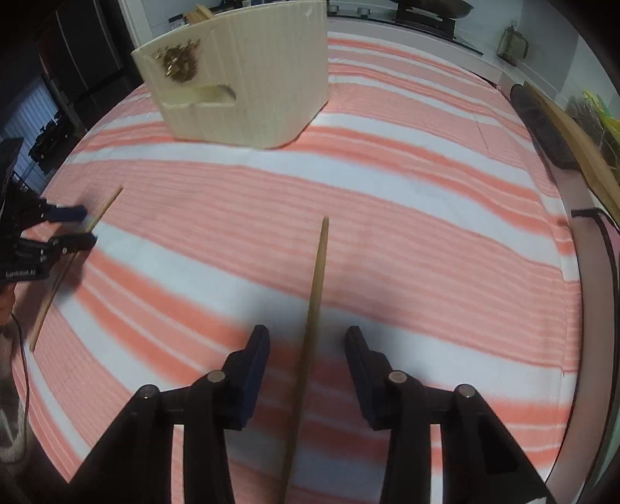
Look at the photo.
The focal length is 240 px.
Depth reading at the surface at (219, 325)?
12.9 cm

Depth reading at the surface at (192, 280)?
14.1 cm

Depth reading at the surface at (109, 269)?
14.9 cm

Depth reading at the surface at (195, 332)?
12.8 cm

